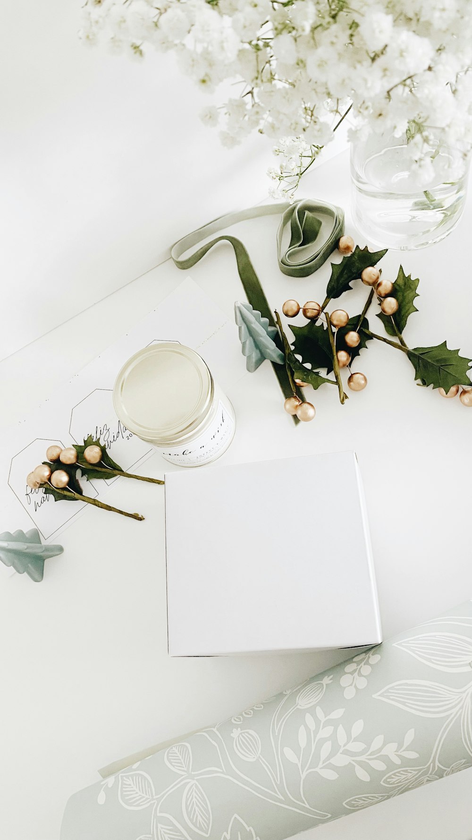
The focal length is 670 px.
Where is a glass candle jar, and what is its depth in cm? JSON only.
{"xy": [174, 404], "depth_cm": 35.4}
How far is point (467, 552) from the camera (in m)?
0.38
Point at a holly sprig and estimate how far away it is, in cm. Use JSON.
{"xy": [73, 470], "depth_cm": 42.4}
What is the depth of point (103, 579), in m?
0.41
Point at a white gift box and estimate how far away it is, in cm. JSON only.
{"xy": [268, 558], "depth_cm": 34.4}
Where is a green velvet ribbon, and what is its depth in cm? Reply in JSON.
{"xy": [293, 251], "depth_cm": 44.4}
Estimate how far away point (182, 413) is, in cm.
35.1
